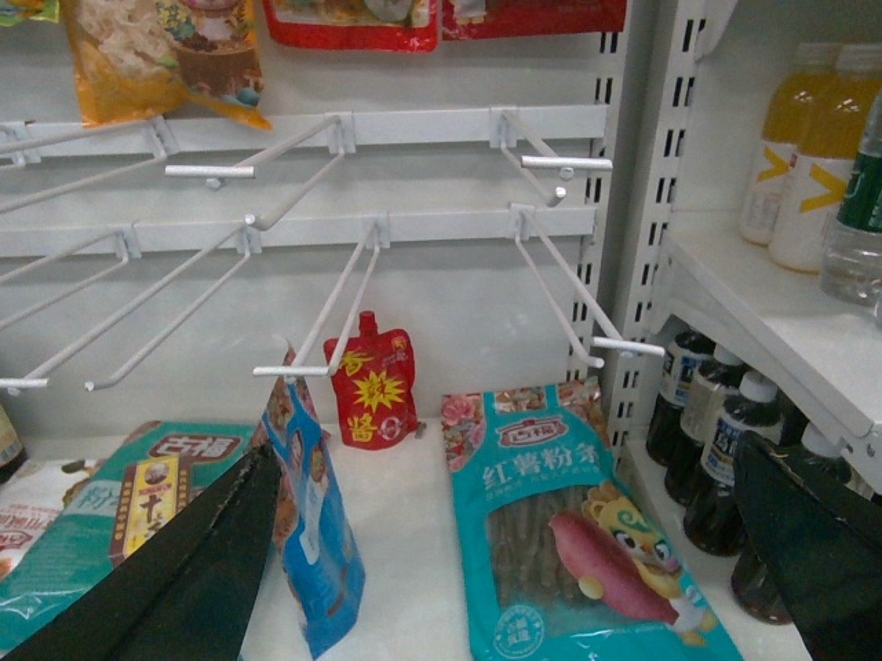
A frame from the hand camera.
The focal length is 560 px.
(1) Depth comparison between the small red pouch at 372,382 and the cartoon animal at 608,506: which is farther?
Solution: the small red pouch
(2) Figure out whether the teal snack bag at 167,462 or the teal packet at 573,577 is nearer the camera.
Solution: the teal packet
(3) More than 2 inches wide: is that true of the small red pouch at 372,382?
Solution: yes
